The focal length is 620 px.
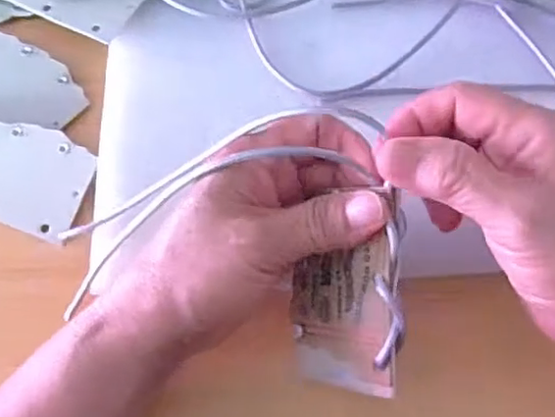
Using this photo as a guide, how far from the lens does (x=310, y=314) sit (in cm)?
27.2

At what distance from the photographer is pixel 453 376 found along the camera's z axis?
0.321 metres

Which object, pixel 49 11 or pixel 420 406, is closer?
pixel 420 406

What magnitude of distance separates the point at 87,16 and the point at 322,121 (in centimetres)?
18.1

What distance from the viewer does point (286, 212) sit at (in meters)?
0.245

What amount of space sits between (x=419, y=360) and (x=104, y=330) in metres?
0.169

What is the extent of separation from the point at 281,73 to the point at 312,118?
9.3 cm

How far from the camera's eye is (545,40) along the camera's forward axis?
329 millimetres

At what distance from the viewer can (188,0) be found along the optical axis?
36.1cm

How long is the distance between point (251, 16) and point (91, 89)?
101 mm

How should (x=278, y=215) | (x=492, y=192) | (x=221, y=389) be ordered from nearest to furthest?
(x=492, y=192) → (x=278, y=215) → (x=221, y=389)

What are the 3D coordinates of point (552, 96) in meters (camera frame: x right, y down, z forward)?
(0.147, -0.060, 0.320)

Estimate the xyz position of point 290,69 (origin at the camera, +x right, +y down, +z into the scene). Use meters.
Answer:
(0.008, -0.078, 0.347)

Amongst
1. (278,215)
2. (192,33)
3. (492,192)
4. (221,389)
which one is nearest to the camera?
(492,192)

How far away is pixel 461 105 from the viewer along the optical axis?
0.780 feet

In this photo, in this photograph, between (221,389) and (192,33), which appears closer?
(221,389)

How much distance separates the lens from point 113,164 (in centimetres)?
32.9

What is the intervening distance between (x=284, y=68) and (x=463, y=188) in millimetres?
159

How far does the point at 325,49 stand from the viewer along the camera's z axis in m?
0.350

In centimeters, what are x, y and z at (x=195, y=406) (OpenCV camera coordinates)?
(-4.0, 9.8, 31.0)

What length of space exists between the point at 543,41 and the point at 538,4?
0.025 m

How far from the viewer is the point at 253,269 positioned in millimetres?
241

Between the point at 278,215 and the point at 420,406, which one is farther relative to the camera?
the point at 420,406
